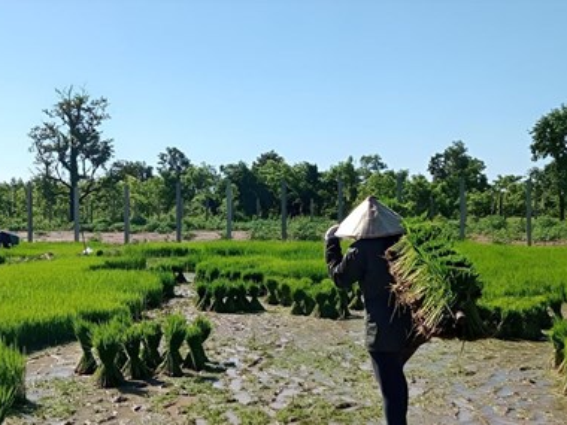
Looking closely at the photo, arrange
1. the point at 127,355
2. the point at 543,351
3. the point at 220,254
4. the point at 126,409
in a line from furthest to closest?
the point at 220,254
the point at 543,351
the point at 127,355
the point at 126,409

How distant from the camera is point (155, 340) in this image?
705 centimetres

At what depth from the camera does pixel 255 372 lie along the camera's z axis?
7.36m

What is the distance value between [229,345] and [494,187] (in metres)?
36.0

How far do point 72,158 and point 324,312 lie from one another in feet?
89.9

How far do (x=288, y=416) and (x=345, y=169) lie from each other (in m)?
35.9

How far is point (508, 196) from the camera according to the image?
40408 mm

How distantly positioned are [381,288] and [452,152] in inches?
1629

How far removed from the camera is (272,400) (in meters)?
6.27

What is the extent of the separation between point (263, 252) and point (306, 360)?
11.4 meters

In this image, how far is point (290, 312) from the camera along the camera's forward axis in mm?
11588

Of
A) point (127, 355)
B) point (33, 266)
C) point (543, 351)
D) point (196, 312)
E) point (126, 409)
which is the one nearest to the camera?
point (126, 409)

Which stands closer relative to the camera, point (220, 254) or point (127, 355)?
point (127, 355)

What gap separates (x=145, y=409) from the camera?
593 cm

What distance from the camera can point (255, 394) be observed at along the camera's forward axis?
6473 millimetres

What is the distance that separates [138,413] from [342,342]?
3619 mm

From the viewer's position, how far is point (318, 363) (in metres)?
7.77

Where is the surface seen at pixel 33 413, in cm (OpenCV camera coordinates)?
(-178, 143, 569)

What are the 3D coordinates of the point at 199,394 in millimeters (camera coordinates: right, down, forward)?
(-673, 1450, 6406)

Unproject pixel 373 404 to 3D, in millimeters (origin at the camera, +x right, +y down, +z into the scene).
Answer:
(677, 1448, 6097)

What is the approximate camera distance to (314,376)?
23.5 ft

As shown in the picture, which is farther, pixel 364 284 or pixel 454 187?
pixel 454 187

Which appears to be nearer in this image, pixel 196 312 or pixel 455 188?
pixel 196 312
